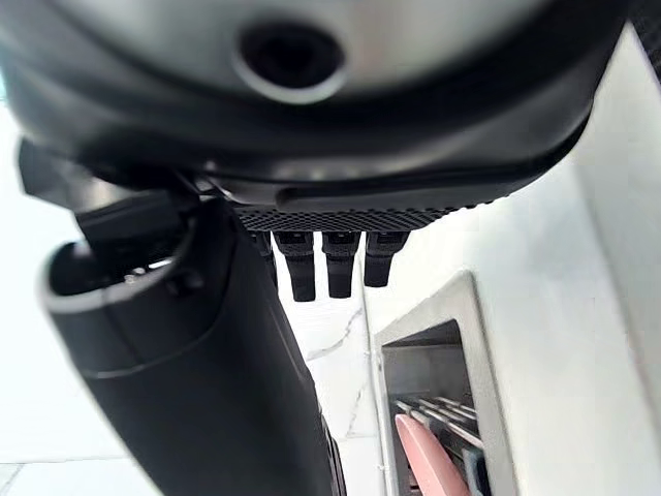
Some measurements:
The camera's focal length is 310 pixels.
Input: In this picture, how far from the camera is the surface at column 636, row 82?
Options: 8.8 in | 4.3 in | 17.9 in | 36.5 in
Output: 4.3 in
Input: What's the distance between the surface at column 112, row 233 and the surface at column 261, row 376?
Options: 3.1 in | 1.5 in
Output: 1.5 in
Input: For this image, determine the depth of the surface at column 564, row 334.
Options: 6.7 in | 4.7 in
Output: 4.7 in
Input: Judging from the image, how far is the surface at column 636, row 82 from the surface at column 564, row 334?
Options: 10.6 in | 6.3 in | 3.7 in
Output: 3.7 in
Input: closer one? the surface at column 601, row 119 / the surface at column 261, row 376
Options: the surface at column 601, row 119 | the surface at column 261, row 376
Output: the surface at column 261, row 376
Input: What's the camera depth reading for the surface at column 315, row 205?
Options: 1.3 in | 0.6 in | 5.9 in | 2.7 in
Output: 2.7 in
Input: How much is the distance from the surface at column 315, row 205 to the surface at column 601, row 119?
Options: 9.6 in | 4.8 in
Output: 4.8 in
